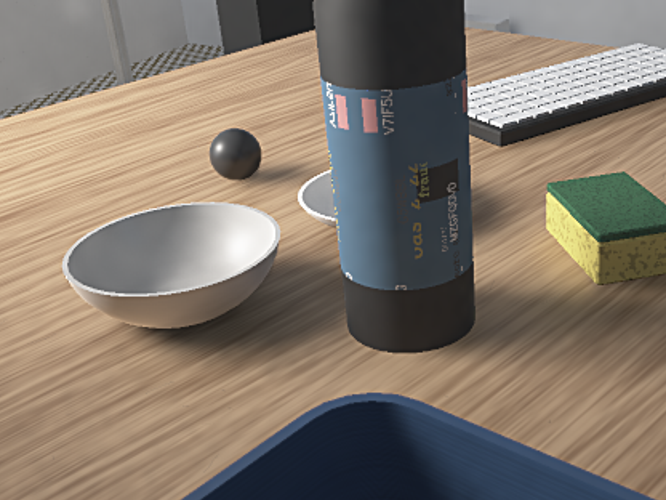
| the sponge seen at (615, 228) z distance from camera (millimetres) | 547 |
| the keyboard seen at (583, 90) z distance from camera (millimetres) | 861 |
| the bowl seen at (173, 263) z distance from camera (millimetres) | 625 |
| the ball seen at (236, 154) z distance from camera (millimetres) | 752 |
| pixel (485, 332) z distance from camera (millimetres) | 523 |
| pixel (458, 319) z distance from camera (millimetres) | 513 |
